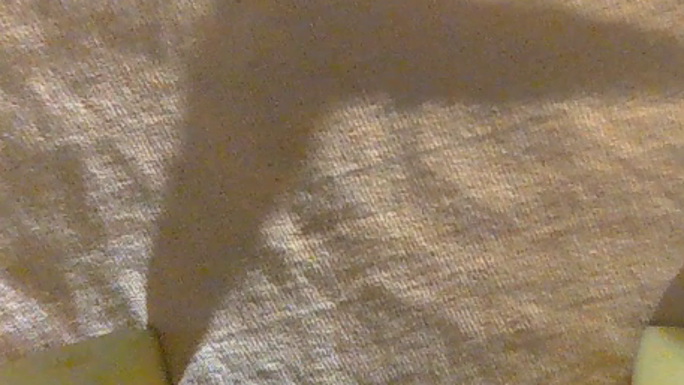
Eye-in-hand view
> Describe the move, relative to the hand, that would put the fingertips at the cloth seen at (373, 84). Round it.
0 cm left, 4 cm up, 1 cm forward
